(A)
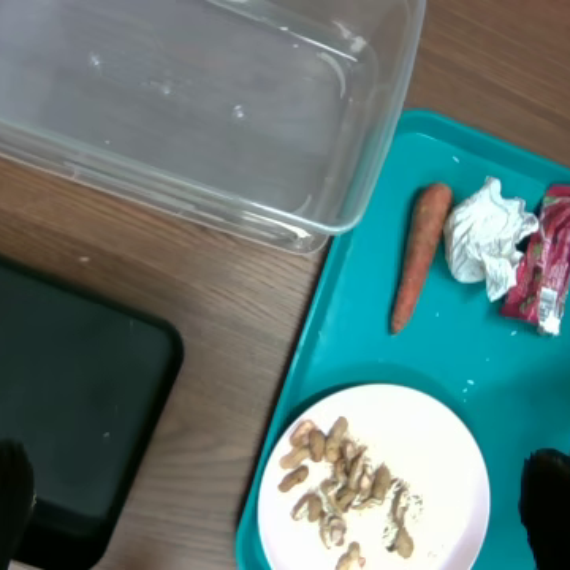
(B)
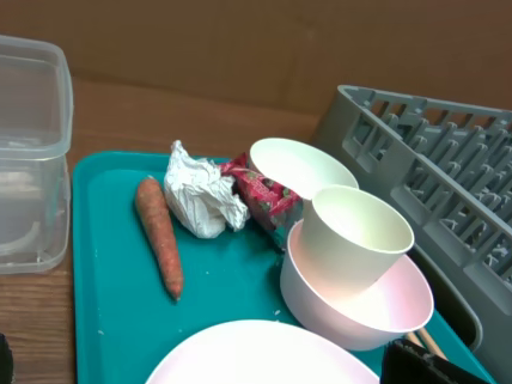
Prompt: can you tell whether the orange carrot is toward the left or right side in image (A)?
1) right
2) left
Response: 1

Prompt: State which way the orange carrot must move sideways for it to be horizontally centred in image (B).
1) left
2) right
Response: 2

